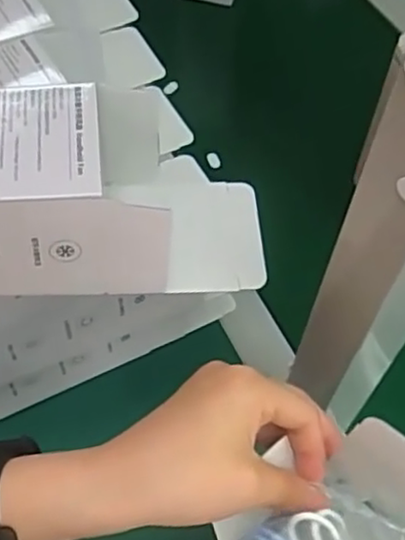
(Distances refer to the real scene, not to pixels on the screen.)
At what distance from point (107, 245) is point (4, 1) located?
0.260 metres

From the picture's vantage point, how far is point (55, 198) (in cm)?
29.5

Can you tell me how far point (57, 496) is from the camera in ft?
0.957

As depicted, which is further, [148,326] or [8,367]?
[148,326]

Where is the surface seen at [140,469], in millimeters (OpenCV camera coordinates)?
(-27, 86, 297)

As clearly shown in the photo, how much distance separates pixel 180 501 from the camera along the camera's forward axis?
294 mm

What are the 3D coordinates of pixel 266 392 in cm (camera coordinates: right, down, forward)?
(2.8, 5.5, 31.4)

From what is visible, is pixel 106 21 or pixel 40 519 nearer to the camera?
pixel 40 519

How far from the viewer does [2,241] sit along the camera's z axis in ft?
1.018

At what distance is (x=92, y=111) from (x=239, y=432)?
0.163 m

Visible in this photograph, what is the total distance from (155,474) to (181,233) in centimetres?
12.3

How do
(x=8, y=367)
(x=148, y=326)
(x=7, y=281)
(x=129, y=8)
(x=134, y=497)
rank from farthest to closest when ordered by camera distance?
1. (x=129, y=8)
2. (x=148, y=326)
3. (x=8, y=367)
4. (x=7, y=281)
5. (x=134, y=497)

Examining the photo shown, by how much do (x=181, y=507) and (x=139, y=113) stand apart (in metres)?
0.192

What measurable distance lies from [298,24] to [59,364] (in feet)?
2.851

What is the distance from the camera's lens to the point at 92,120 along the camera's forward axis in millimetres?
317

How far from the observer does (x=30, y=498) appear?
292 mm

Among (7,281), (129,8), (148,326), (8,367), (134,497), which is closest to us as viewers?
(134,497)

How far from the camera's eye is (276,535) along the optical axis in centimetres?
30.8

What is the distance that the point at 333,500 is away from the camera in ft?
1.065

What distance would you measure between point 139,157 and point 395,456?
0.198m

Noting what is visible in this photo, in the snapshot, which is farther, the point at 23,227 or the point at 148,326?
the point at 148,326

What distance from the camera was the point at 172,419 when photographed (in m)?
0.311

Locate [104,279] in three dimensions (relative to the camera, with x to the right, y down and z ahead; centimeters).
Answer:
(-5.0, 0.5, 33.9)
